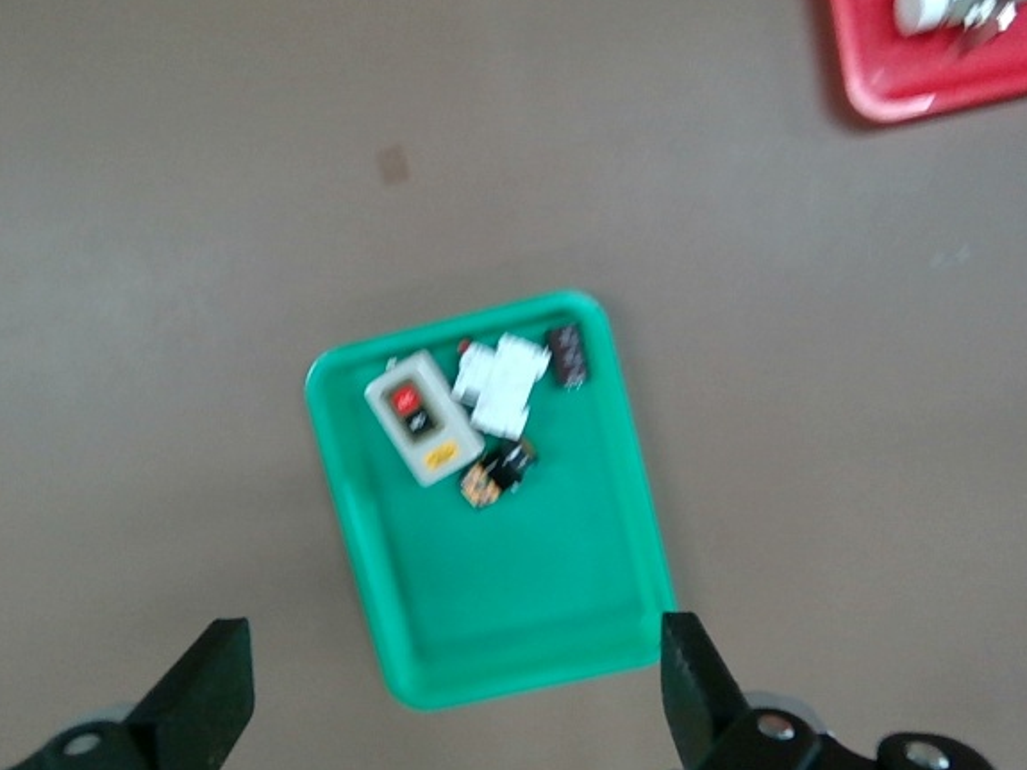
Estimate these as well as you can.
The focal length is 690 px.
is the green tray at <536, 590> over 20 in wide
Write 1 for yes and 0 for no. 0
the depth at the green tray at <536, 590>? about 24.6 in
